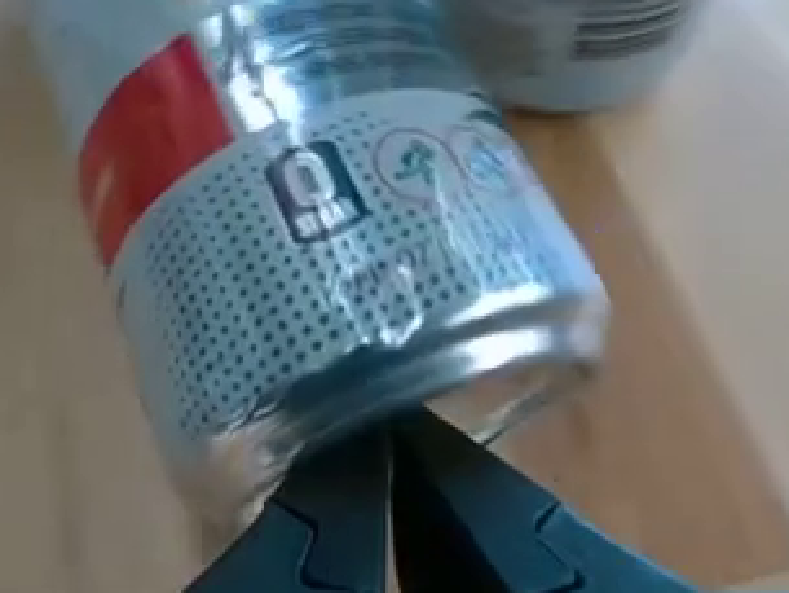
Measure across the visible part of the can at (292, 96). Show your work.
True span ~ 5.1 cm
Edge pixels: (78, 184), (438, 37)
Span in the image = sqrt((438 - 78)**2 + (184 - 37)**2) = 389 px
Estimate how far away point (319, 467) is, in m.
0.08
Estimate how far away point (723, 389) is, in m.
0.14
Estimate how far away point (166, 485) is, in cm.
13.2
